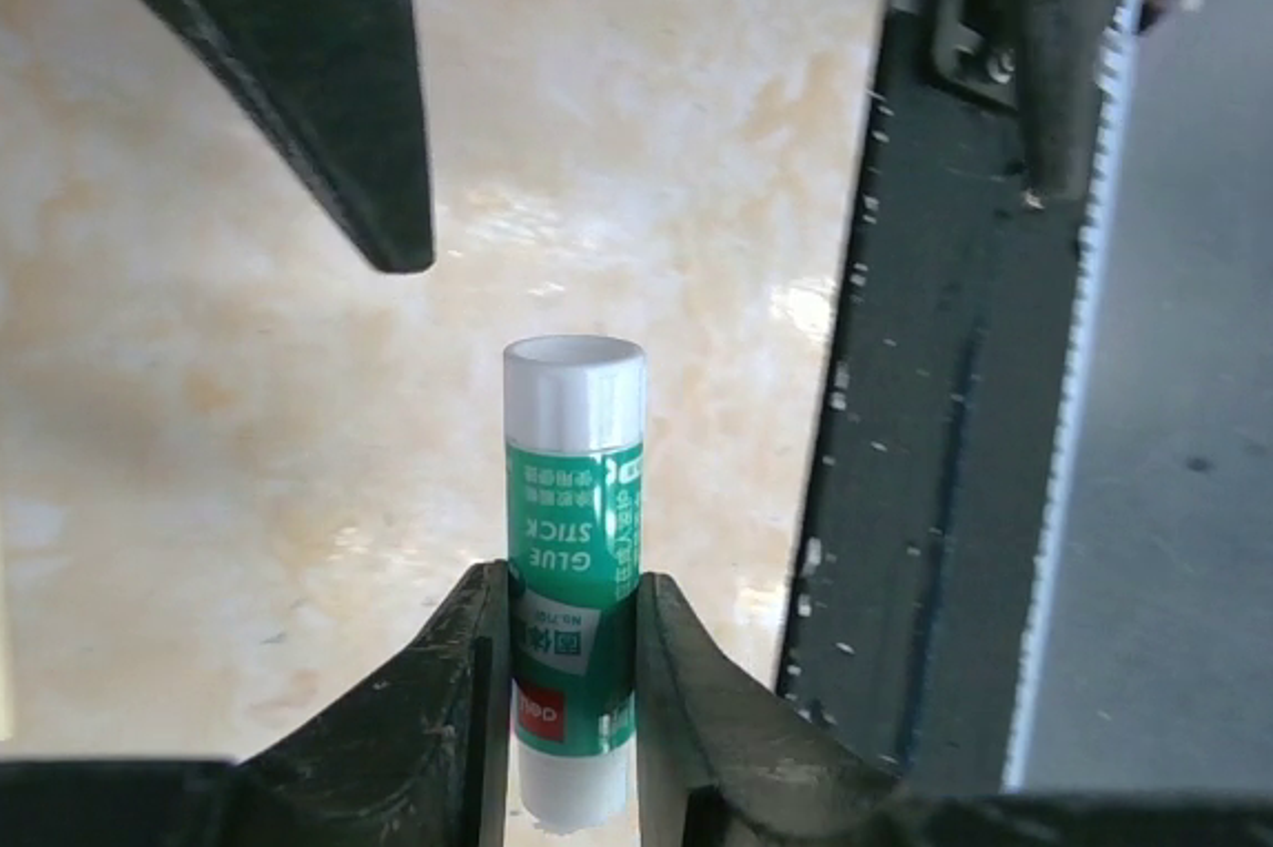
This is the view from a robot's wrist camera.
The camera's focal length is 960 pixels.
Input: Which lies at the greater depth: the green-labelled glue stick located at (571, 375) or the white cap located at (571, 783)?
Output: white cap
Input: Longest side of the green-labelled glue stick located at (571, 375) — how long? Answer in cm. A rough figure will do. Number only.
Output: 7
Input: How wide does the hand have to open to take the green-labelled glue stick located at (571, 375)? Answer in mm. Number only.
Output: 18
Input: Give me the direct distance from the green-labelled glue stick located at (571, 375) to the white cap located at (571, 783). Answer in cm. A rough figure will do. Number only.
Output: 6
